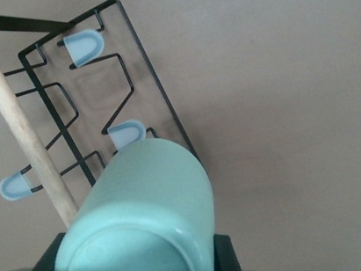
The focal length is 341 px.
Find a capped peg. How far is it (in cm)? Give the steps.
Position in the image: (127, 135)
Edge pixels: (111, 140), (143, 125)
Size in pixels = sqrt((143 - 111)^2 + (140 - 125)^2) = 35 px
Actual size: about 2.5 cm
Depth = focal length * actual size / size in pixels = 341 * 2.5 / 35 = 24.4 cm
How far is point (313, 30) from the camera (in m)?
0.34
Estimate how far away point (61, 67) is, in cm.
38.7
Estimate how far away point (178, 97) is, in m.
0.38
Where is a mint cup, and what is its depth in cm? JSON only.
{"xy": [137, 258], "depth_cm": 11.8}
